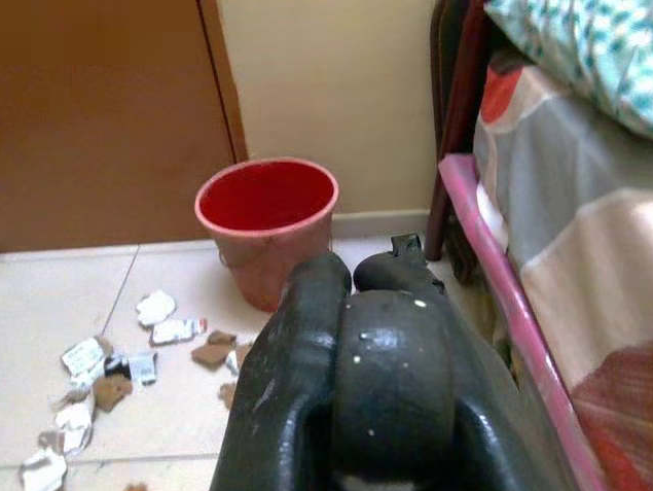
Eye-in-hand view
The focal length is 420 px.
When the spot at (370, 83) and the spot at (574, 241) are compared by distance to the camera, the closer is the spot at (574, 241).
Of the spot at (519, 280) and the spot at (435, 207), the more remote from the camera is the spot at (435, 207).
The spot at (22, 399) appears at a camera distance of 888 millimeters.
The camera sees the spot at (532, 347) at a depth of 555 millimeters.
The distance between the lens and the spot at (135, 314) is 1035 millimeters.
